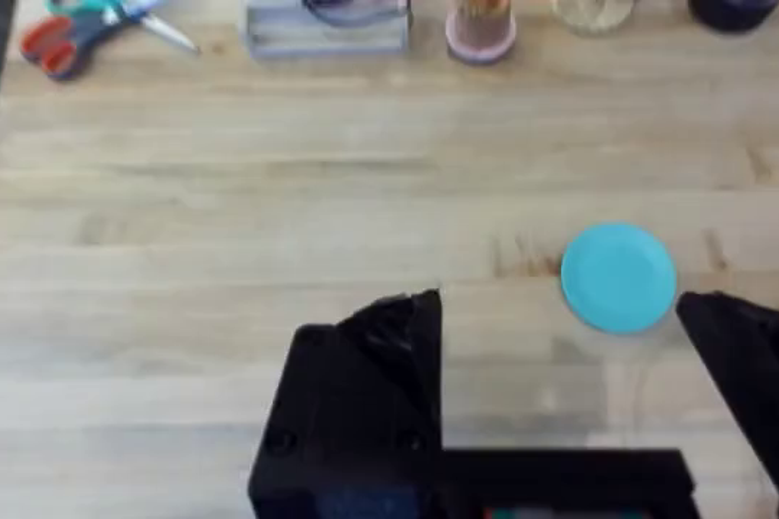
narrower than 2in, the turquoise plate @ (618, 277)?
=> No
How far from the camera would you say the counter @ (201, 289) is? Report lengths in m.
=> 0.539m
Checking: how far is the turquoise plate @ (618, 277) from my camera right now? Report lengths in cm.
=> 53.1cm
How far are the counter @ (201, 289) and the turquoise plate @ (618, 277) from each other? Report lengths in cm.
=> 42.5cm
